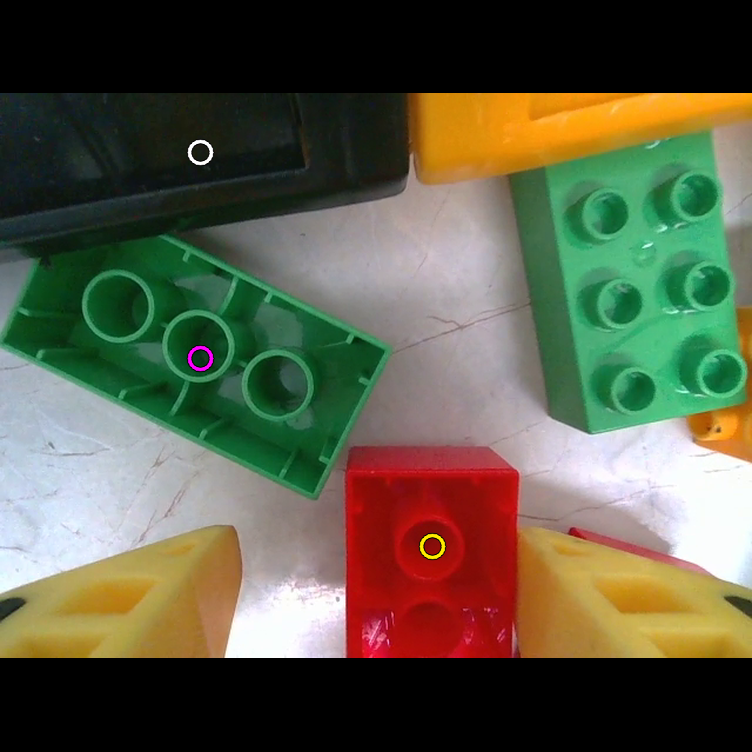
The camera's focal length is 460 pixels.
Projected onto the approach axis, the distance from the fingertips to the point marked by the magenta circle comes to 2.3 cm.
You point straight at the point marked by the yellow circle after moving 1.1 cm right and 0.7 cm up.
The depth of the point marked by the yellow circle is 8.5 cm.
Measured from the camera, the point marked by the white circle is 6.7 cm away.
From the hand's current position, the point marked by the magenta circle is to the left.
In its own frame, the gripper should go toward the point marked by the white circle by 2.5 cm left and 7.2 cm up.
